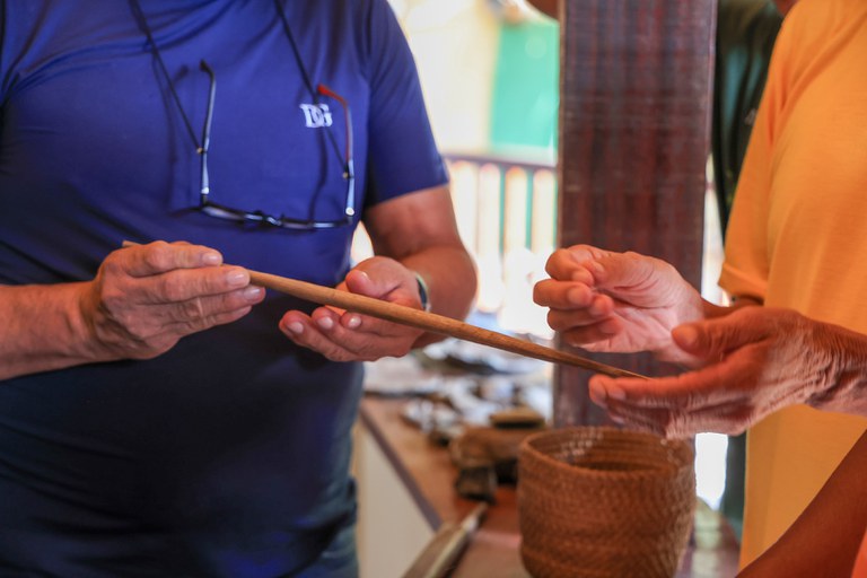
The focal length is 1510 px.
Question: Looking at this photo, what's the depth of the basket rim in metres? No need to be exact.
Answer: About 1.5 meters

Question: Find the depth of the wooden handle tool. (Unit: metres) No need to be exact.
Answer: About 1.3 meters

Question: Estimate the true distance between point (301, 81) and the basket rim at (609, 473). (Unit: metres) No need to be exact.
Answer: About 0.5 meters

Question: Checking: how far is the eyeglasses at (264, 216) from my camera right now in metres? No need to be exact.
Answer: About 1.5 meters

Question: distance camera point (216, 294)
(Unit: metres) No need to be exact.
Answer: About 1.3 meters

